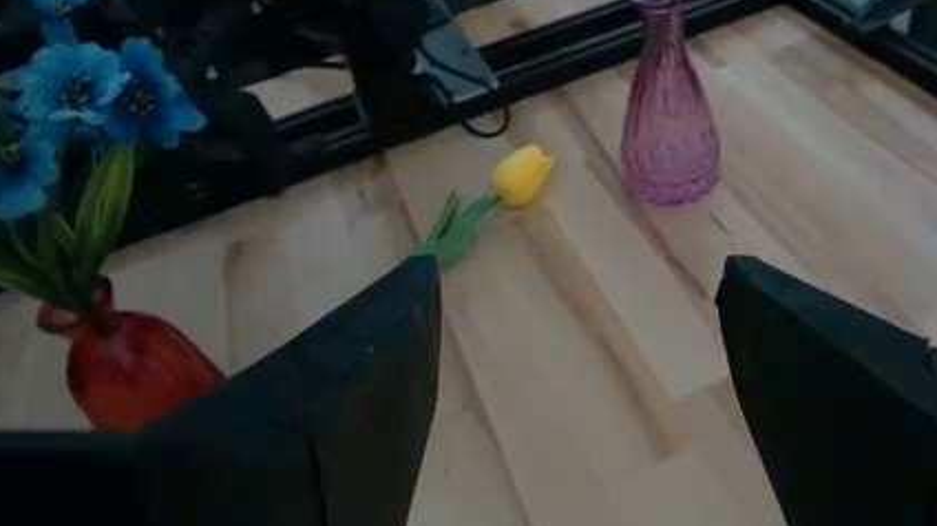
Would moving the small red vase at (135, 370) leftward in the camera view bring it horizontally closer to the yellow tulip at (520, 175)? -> no
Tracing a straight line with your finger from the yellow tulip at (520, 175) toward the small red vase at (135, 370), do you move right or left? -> left
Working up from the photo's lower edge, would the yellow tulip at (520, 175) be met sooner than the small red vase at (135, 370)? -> no
